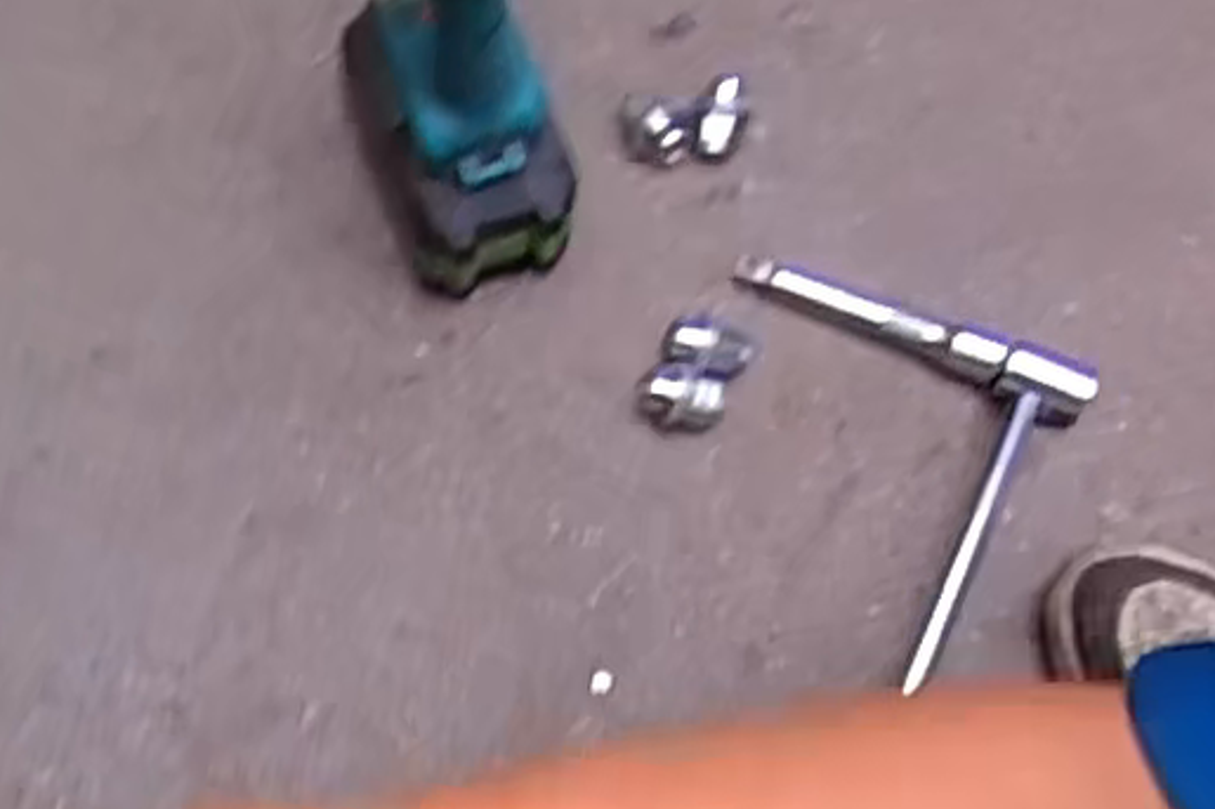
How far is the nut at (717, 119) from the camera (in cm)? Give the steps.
Edges: (727, 74), (716, 165)
Real span ≈ 4.4 cm
Apparent span = √((727 - 716)² + (165 - 74)²) = 92 px
Focal length ≈ 1540 px
Depth = focal length · real span / apparent span = 1540 · 4.4 / 92 = 73.7 cm
